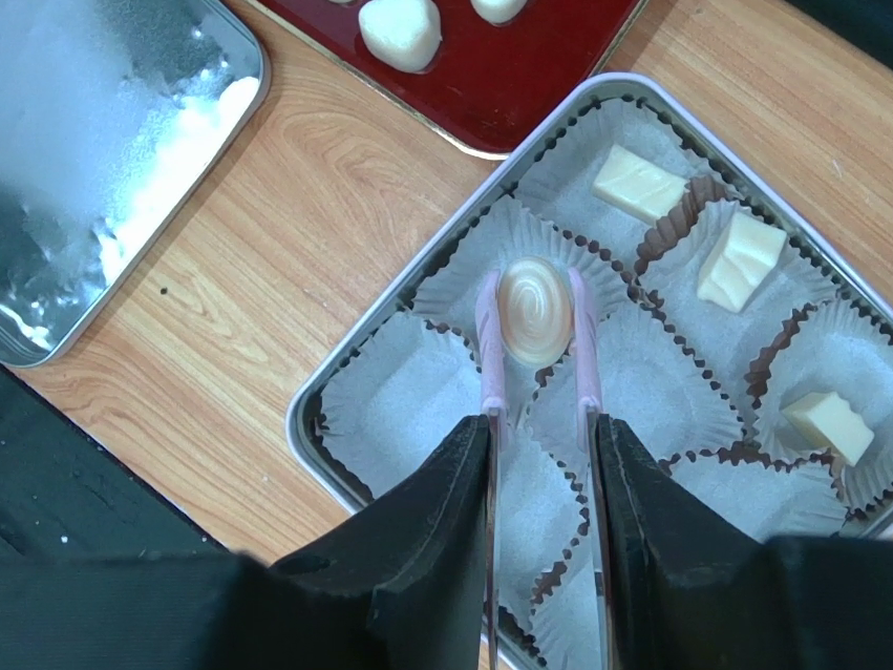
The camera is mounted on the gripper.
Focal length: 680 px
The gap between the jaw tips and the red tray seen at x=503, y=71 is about 7.4 in.
